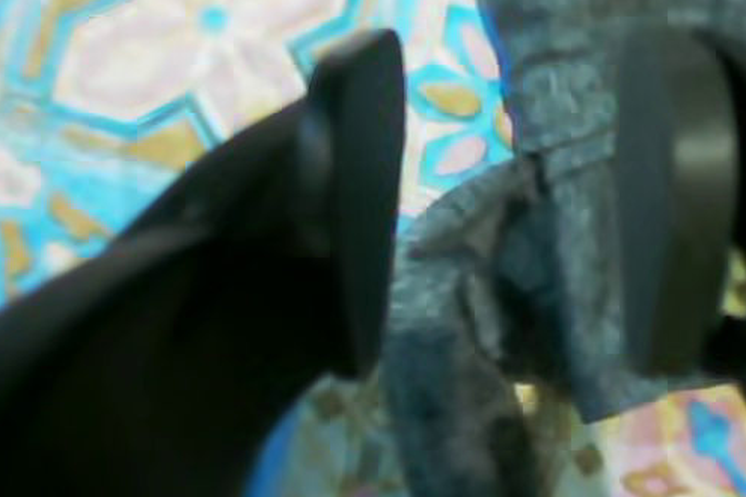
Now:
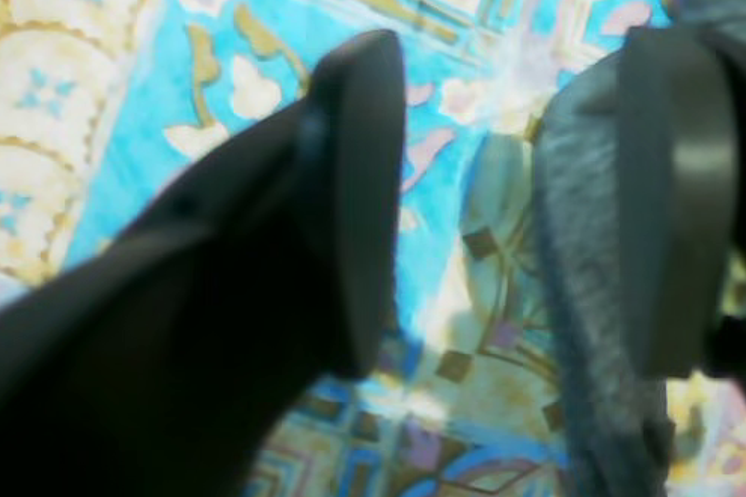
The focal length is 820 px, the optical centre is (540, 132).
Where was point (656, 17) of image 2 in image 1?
[493, 151]
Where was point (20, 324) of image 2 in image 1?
on the gripper
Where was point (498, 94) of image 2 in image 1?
hidden
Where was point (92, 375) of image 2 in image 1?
on the gripper
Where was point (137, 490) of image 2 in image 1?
on the gripper
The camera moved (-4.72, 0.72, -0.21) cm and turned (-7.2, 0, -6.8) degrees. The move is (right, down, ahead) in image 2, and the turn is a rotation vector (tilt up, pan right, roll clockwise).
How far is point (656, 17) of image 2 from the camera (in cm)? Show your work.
Same point in image 1: (493, 151)
Lens distortion: small
With the camera's turn undone = (493, 151) rotated by (7.2, 0, 6.8) degrees = (497, 42)
Parallax in x = 497 − 656 = -159 px
Pixels from centre = 497 − 540 = -43 px
Depth = (focal length × move right − pixels from centre × move ahead) ÷ parallax = (820 × (-4.72) − (-43) × (-0.21)) ÷ (-159) = (-3870.4 − 9.03) ÷ (-159) = -3879.43 ÷ (-159) = 24.4 cm
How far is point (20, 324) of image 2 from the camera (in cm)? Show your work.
Same point in image 1: it moves with the camera, so can't triangulate
Depth by eye ≈ 6.6 cm
